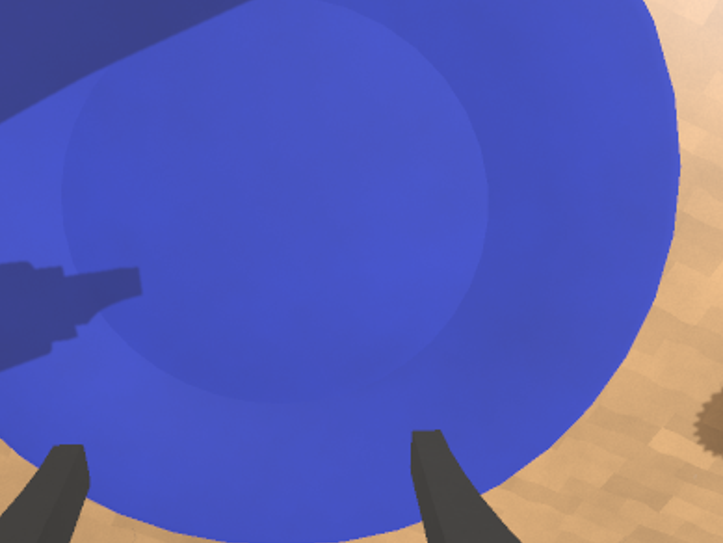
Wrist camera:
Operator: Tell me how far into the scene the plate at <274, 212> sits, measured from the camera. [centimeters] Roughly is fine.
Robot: about 23 centimeters
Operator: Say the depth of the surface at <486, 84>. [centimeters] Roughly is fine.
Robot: about 22 centimeters
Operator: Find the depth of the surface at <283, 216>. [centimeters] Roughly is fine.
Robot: about 23 centimeters
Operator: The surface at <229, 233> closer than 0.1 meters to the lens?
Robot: no
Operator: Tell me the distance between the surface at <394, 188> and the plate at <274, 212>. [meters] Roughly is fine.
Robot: about 0.04 meters
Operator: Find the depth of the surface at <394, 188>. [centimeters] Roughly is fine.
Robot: about 23 centimeters
